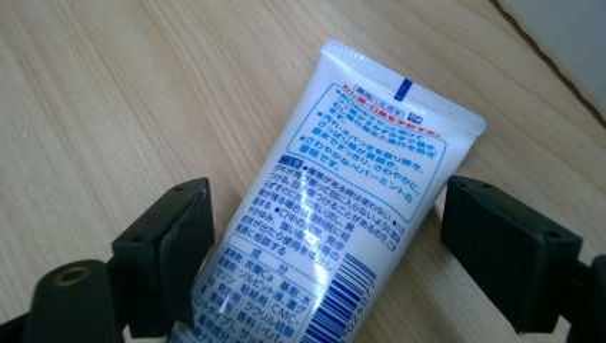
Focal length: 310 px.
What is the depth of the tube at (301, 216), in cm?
9.1
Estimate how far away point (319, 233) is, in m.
0.09
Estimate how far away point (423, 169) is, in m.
0.10
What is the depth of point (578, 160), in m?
0.11
